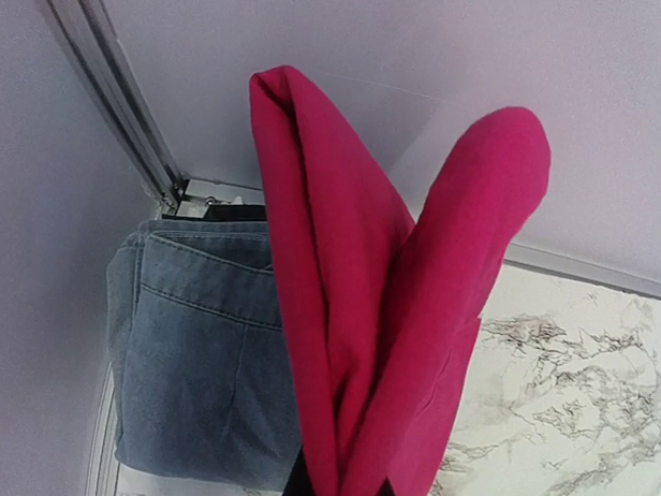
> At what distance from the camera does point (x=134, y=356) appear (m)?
Around 0.248 m.
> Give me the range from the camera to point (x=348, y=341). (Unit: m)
Around 0.080 m.
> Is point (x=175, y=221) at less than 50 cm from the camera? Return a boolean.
True
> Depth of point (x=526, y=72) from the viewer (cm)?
Around 18.5 cm.
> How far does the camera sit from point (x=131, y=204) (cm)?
Around 35.5 cm.
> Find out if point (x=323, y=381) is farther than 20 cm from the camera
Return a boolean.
False
